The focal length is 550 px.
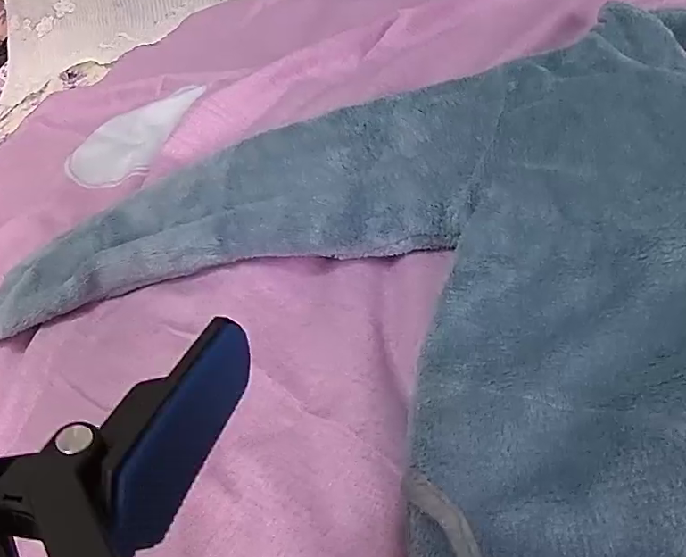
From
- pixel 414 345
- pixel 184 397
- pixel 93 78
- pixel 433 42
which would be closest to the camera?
pixel 184 397

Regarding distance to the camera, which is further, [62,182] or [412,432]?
[62,182]

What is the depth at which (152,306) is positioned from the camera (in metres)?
0.274

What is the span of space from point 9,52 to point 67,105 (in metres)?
0.400

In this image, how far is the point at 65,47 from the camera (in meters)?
0.794

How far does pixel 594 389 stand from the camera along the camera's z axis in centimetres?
16.6

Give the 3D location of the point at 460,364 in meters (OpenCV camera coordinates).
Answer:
(0.041, 0.031, 0.191)

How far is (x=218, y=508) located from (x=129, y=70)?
61.4 centimetres

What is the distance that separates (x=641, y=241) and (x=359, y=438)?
0.448 feet

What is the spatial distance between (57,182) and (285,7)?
12.48 inches

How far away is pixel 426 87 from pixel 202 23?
0.431 m

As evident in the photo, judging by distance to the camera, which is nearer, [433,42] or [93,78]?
[433,42]

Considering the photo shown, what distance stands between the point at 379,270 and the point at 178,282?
0.351 ft

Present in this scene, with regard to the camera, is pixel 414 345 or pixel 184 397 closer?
pixel 184 397

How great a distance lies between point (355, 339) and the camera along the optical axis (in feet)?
0.754

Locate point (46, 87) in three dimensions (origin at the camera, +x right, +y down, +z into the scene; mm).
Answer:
(-486, -264, 742)

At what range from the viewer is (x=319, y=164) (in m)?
0.304

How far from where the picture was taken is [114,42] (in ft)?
2.449

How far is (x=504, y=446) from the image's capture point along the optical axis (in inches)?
6.45

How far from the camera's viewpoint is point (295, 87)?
1.335 ft

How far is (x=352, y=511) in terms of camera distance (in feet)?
0.573

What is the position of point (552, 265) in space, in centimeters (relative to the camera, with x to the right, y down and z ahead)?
(8.3, -0.4, 20.9)

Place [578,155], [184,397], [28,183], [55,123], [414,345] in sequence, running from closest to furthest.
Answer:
[184,397], [414,345], [578,155], [28,183], [55,123]
